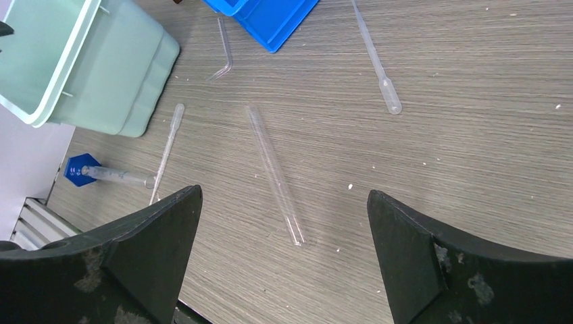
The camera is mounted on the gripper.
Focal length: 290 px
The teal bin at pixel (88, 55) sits 34.7 centimeters from the gripper's fingertips.
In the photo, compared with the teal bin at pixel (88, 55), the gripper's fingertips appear lower.
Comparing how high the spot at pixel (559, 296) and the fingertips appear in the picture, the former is lower.
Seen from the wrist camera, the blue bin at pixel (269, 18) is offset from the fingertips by 1.9 centimeters left.
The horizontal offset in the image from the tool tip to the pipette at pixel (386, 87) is 10.0 centimeters right.
